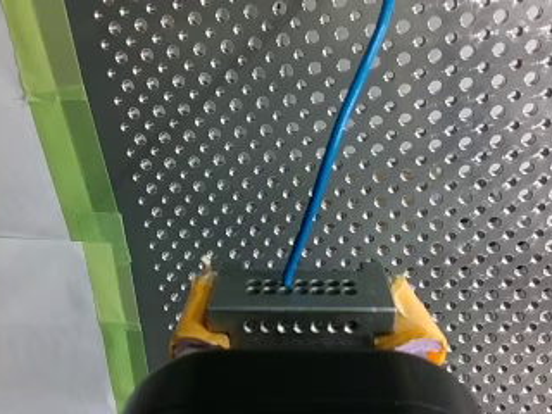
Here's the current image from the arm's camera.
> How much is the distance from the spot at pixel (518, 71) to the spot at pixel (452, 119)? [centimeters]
5 cm
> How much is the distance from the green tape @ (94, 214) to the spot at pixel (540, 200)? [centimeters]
35 cm
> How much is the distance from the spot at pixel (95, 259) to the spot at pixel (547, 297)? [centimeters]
37 cm
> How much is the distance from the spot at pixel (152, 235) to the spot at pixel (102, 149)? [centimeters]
8 cm
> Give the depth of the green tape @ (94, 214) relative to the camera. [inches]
17 in
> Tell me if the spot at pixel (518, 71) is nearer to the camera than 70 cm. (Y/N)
Y
